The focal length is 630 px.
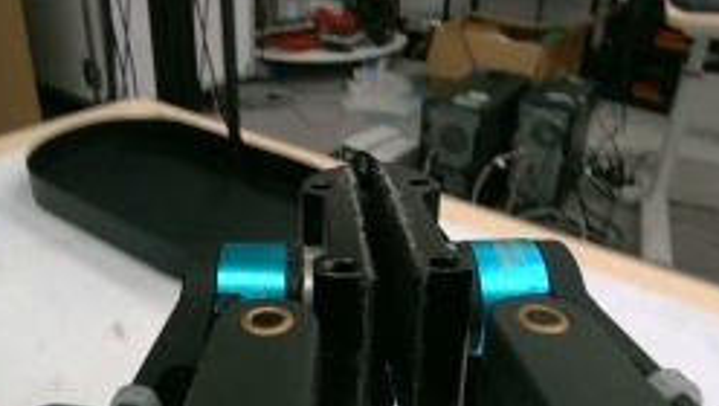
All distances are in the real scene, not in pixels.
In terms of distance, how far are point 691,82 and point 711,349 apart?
1561mm

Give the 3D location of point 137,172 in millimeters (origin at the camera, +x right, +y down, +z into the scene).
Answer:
(-201, -28, 552)

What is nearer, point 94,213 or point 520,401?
point 520,401

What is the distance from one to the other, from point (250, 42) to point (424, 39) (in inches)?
41.86

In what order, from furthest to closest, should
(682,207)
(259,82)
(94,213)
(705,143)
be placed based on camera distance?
(259,82) → (705,143) → (682,207) → (94,213)

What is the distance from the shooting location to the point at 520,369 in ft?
0.206

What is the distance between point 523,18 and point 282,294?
3.581 m

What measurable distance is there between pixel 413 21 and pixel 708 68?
5.079 feet

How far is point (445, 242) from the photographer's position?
8.5cm

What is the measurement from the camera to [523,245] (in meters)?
0.087

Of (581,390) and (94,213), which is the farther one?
(94,213)

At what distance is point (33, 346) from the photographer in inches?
13.62

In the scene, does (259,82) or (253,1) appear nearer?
(253,1)

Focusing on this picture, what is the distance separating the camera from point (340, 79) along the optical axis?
3156 mm

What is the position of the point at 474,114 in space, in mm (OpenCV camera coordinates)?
(289, -229, 1662)

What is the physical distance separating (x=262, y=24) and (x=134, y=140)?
102.09 inches

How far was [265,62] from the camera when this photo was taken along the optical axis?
308.0cm

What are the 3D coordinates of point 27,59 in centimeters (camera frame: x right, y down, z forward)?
(-106.1, -45.9, 190.7)

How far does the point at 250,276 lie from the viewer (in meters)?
0.085

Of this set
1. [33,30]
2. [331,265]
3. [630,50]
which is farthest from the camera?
[630,50]

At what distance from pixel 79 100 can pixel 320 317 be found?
2484 mm

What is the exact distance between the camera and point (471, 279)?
0.079m

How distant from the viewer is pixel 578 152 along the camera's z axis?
1.939 meters
